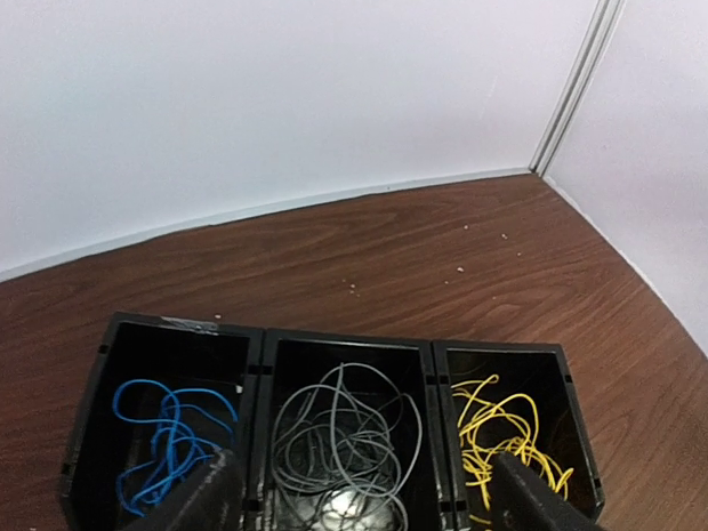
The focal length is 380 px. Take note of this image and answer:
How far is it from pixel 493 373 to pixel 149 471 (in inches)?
11.42

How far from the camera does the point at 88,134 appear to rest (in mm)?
320

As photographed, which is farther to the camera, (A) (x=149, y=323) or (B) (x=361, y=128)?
(B) (x=361, y=128)

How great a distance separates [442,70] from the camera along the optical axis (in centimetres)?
46.6

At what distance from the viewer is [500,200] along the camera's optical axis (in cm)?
57.9

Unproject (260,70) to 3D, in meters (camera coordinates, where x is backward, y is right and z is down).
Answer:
(-0.369, -0.100, -0.209)

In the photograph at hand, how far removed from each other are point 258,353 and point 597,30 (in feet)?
2.361

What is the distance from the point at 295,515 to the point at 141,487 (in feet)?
0.398

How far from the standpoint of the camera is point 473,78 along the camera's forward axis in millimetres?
495

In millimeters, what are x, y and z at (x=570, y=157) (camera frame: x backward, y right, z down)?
(-646, 418, -213)

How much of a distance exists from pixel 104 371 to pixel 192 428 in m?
0.089

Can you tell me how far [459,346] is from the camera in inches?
10.90

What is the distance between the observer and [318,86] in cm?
41.2

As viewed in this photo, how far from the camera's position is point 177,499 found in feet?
0.217

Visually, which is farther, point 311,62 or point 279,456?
point 311,62

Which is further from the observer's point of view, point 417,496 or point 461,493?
point 417,496

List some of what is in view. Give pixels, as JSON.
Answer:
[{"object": "grey cables", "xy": [346, 448]}]

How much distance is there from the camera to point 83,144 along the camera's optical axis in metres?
0.325
